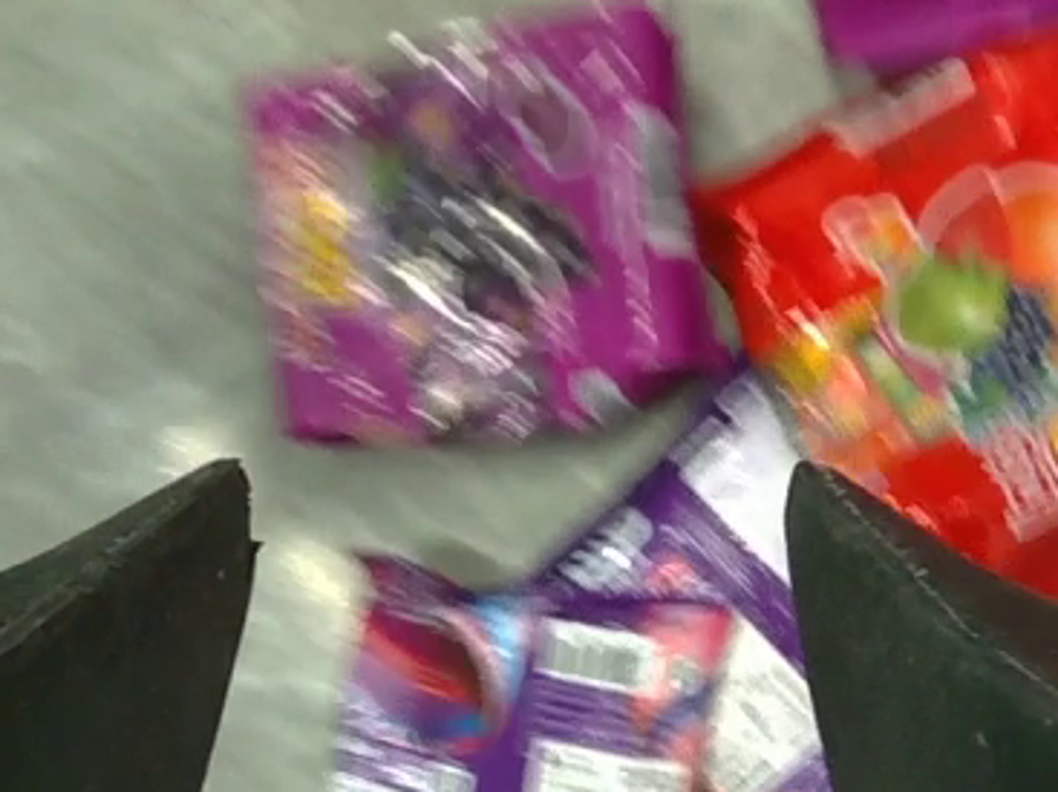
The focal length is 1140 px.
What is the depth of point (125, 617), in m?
0.107
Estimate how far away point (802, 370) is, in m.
0.367
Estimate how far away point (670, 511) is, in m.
0.395
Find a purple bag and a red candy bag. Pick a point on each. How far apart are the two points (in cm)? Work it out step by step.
Purple bag: pixel (471, 200), depth: about 39.5 cm
Red candy bag: pixel (998, 329), depth: about 35.9 cm
Difference in the image plane: about 17.6 cm
Depth difference = 39.5 - 35.9 = 3.6 cm
Straight-line distance = sqrt(difference in the image plane^2 + depth difference^2) = sqrt(17.6^2 + 3.6^2) = 18.0 cm
